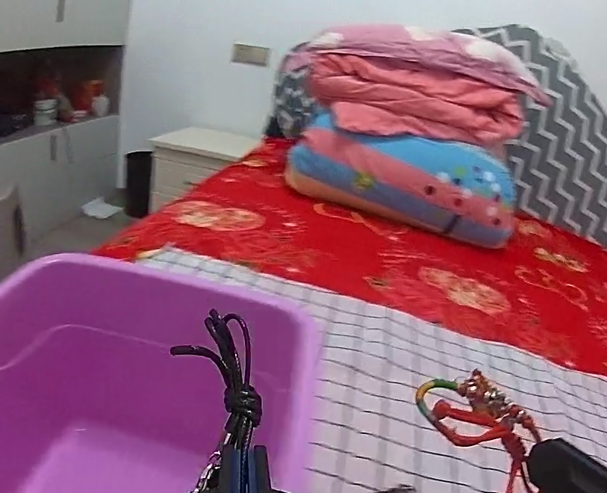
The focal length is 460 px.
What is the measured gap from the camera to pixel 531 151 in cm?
166.7

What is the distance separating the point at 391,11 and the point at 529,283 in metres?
1.29

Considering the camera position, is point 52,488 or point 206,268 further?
point 206,268

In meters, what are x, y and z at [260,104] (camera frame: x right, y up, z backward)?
(-0.185, 0.676, -2.086)

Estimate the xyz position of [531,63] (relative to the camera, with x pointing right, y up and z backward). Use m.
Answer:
(0.916, 0.770, -1.581)

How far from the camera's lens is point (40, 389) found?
35.1cm

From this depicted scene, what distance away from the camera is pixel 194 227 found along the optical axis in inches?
37.08

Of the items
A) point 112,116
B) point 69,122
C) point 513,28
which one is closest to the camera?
point 513,28

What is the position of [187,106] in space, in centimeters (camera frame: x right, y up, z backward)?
(-54.7, 71.5, -216.6)

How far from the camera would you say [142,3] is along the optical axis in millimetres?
1985

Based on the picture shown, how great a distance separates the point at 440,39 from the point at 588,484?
4.189ft

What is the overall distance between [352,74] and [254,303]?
37.56 inches

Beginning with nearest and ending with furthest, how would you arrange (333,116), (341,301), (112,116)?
(341,301)
(333,116)
(112,116)

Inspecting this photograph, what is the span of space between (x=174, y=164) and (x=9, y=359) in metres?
1.62

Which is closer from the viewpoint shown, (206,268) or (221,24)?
(206,268)

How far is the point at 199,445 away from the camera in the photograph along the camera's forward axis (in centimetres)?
40.3

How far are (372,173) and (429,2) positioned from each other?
1.10 metres

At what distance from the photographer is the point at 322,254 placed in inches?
37.31

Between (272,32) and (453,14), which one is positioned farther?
(272,32)

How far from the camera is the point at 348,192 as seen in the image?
1202 mm

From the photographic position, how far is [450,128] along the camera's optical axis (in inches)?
45.21

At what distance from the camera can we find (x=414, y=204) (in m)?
1.18
